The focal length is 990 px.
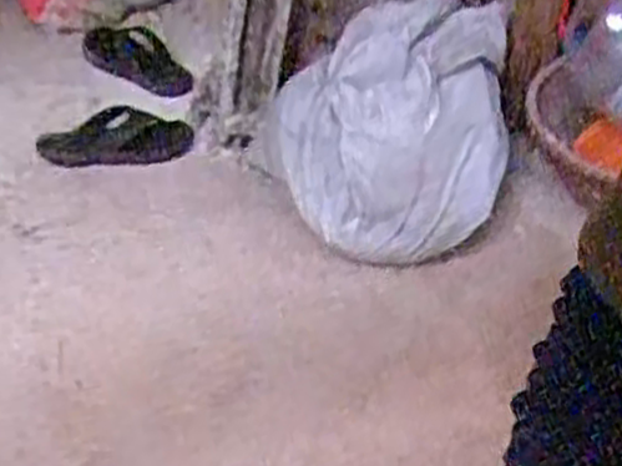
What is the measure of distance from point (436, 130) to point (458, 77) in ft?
0.38

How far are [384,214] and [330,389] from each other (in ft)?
1.03

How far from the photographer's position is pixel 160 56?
2229 millimetres

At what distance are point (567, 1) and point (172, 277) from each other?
93.3 cm

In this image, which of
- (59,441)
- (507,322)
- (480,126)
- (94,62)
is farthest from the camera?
(94,62)

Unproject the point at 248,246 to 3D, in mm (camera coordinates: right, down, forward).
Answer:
(-97, 21, 1579)

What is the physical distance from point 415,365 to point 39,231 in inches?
26.16

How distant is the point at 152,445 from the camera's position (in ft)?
4.26

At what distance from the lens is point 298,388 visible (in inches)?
54.70

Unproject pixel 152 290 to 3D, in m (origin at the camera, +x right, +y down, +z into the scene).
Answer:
(-0.236, 0.087, 1.515)

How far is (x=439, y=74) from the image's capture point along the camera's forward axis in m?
1.63

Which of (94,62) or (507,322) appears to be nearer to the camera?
(507,322)

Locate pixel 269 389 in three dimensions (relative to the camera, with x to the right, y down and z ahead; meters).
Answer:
(-0.057, 0.217, 1.380)

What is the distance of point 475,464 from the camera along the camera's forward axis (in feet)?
4.17

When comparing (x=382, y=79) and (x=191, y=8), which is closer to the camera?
(x=382, y=79)

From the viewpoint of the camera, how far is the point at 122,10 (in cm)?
210.4

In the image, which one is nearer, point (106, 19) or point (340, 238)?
point (340, 238)

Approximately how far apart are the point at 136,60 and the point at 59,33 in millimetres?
184

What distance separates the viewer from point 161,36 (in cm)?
218.8

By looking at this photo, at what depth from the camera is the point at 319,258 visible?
1525 mm

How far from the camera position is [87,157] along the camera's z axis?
182.8 cm

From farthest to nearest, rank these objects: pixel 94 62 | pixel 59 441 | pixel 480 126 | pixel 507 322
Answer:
pixel 94 62, pixel 480 126, pixel 507 322, pixel 59 441

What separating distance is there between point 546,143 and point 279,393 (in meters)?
0.65
